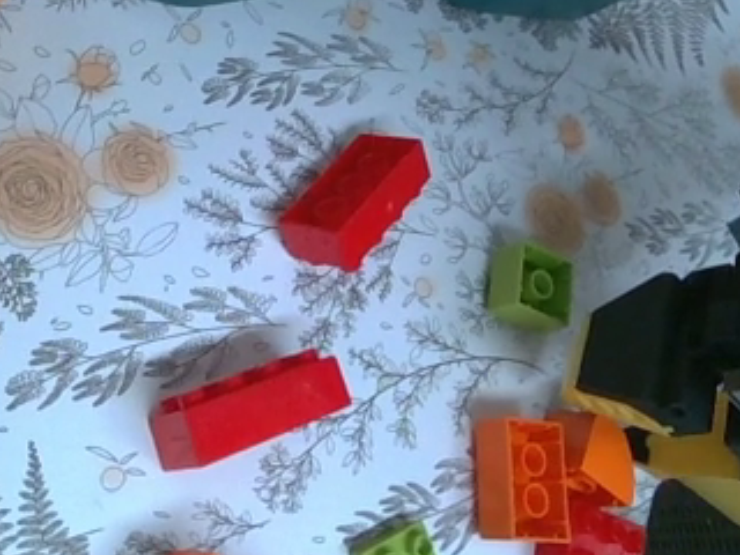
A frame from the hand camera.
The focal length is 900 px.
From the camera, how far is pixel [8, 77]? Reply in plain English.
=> Pixel [8, 77] is at a depth of 12.2 inches.
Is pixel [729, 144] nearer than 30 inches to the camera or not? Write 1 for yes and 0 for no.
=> 1
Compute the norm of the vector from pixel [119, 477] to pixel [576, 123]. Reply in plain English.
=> In the real scene, pixel [119, 477] and pixel [576, 123] are separated by 12.2 inches, point to point.
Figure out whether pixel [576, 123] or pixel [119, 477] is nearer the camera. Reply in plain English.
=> Looking at pixel [119, 477] and pixel [576, 123], the camera sits closer to pixel [119, 477].
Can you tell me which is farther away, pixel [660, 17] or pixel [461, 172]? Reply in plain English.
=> When pixel [660, 17] and pixel [461, 172] are compared by camera distance, the farther is pixel [660, 17].
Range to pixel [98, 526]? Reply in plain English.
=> Looking through the camera, pixel [98, 526] is about 11.7 inches away.
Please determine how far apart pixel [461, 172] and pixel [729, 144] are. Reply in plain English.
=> Straight-line distance, pixel [461, 172] to pixel [729, 144]: 9.0 inches.
